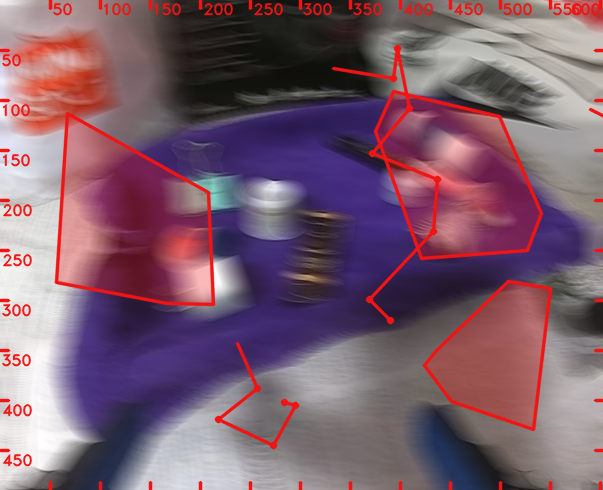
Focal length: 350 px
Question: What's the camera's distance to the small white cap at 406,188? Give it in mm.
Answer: 249 millimetres

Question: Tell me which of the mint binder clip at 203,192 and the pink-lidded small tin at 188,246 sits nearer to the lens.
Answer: The pink-lidded small tin

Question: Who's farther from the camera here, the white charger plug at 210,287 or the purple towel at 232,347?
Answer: The white charger plug

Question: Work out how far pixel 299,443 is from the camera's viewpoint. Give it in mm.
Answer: 153 millimetres

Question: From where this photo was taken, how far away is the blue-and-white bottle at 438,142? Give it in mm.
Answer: 284 millimetres

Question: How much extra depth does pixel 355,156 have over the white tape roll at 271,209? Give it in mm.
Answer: 86 millimetres

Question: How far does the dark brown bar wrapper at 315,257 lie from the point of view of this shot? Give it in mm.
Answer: 214 millimetres

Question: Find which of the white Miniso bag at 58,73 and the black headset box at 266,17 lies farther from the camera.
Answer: The black headset box

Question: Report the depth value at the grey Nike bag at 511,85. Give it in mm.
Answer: 289 millimetres

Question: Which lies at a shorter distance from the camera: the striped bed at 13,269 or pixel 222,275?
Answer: Pixel 222,275

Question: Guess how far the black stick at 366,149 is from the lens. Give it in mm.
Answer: 299 millimetres

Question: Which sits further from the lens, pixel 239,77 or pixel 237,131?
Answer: Pixel 239,77

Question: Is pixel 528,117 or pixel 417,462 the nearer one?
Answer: Pixel 417,462

